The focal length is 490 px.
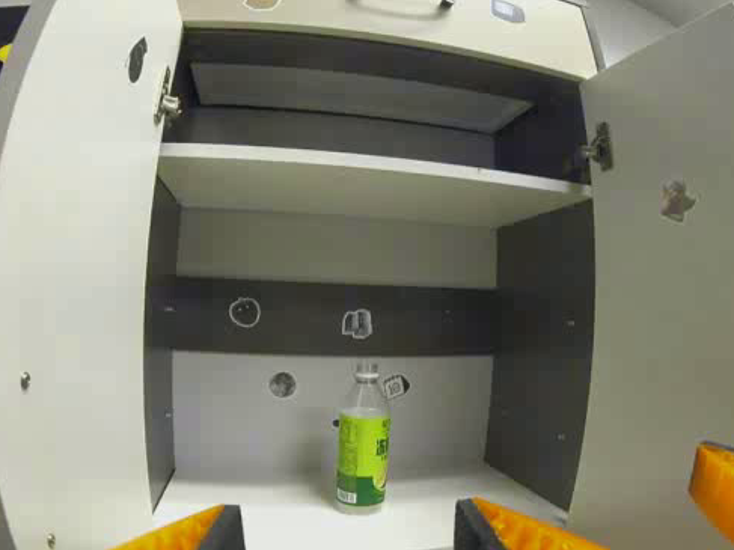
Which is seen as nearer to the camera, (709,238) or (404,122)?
(709,238)

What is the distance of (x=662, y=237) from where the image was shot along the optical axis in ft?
1.359

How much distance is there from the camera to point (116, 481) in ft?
0.991

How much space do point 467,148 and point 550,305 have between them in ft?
1.106

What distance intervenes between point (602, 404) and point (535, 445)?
18.3 cm

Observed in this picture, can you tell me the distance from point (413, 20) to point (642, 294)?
0.425m

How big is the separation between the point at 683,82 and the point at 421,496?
670mm

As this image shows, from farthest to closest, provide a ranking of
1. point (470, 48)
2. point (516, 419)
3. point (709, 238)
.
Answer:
point (516, 419) → point (470, 48) → point (709, 238)

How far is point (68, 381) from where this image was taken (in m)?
0.230

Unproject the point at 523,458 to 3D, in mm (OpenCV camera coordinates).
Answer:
(237, 309, 645)

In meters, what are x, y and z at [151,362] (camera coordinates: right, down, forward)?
(-0.252, 0.116, 0.516)

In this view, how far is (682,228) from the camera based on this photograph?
0.388 meters

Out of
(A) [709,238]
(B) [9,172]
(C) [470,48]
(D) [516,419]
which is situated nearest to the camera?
(B) [9,172]

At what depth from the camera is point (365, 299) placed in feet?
2.465

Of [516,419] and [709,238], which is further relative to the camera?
[516,419]

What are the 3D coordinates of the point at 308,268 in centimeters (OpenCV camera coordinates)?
(-9.0, -1.1, 73.7)

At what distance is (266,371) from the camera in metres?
0.709

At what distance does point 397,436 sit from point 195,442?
1.065 ft

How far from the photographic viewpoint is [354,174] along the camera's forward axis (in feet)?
1.707

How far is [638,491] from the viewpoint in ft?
1.284

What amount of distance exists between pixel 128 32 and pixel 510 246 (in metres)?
0.648

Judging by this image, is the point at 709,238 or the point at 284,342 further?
the point at 284,342

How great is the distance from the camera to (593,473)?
467 millimetres
